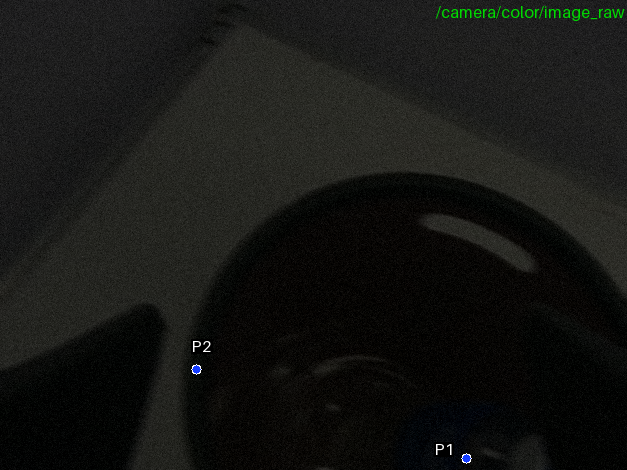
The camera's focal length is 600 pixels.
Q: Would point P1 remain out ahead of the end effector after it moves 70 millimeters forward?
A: no
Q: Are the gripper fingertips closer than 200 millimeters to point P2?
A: yes
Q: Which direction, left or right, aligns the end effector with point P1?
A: right
